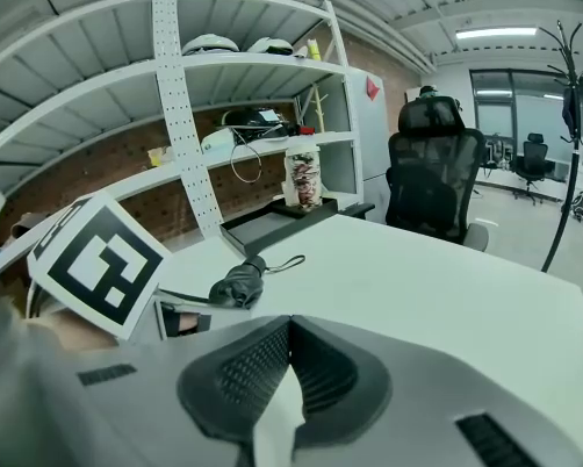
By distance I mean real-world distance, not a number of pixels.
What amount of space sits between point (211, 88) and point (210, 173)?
0.596 meters

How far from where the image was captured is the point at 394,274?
242 millimetres

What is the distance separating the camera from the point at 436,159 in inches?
27.07

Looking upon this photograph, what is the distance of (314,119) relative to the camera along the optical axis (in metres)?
1.283

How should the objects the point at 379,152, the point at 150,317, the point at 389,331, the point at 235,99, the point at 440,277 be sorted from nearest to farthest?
the point at 150,317, the point at 389,331, the point at 440,277, the point at 235,99, the point at 379,152

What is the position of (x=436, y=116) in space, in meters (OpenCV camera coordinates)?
(0.690, -0.561, 0.602)

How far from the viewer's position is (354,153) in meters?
1.057

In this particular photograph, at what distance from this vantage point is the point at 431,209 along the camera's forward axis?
30.44 inches

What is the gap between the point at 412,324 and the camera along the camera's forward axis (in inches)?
6.48

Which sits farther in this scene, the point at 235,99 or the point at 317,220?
the point at 235,99

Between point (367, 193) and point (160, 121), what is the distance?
1598mm

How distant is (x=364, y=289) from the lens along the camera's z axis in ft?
0.763

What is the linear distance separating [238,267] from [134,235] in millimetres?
174

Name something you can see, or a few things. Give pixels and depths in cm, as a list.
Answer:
- umbrella [236, 284]: 22.2 cm
- table [447, 288]: 18.8 cm

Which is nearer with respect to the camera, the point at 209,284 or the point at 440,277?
the point at 440,277

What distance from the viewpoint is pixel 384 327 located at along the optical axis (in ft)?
0.571

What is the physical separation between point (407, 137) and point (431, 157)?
0.174 meters

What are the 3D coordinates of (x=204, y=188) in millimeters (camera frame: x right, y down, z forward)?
(-345, -178, 651)
